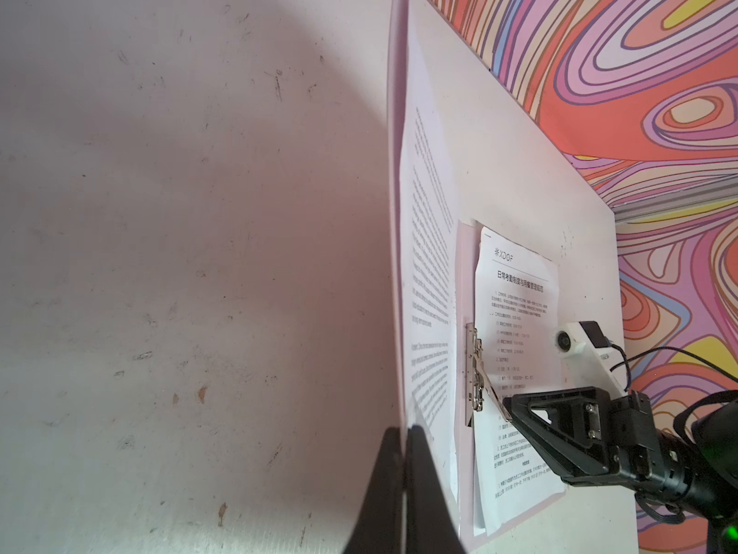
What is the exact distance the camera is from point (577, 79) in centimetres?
45.3

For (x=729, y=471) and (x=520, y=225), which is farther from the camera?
(x=520, y=225)

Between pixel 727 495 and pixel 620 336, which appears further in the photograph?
pixel 620 336

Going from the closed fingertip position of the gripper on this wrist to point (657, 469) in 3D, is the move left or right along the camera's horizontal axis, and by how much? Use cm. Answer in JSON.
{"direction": "right", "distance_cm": 22.0}

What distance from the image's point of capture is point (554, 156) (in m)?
0.52

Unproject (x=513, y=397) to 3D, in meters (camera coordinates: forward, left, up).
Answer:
(0.277, -0.135, -0.105)

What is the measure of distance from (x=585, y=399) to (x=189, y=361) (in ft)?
1.03

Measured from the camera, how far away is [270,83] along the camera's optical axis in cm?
23.0

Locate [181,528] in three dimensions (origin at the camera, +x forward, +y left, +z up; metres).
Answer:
(0.174, 0.097, -0.123)

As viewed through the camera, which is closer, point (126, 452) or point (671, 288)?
point (126, 452)

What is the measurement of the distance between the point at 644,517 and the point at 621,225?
62.5cm

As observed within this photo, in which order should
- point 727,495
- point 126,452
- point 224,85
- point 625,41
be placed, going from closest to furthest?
point 126,452 < point 224,85 < point 727,495 < point 625,41

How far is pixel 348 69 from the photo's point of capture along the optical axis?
0.895 feet

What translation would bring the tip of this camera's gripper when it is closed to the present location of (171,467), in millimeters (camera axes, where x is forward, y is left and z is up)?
(79, 111, -44)

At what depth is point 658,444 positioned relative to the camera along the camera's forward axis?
0.23m

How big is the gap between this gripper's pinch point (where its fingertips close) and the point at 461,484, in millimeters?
259

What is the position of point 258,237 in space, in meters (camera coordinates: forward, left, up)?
(0.212, 0.071, 0.024)

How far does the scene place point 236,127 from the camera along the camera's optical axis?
0.21 metres

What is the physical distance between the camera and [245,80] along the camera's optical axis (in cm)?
21.9

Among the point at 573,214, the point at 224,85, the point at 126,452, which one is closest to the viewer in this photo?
the point at 126,452

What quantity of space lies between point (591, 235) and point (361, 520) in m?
0.71

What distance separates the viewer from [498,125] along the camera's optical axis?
417mm

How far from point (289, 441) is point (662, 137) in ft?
2.50

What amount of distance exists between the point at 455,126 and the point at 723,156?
62.0cm

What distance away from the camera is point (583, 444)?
252mm

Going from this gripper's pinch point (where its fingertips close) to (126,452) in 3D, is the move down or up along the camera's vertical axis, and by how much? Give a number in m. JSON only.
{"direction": "down", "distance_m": 0.031}

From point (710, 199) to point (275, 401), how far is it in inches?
37.13
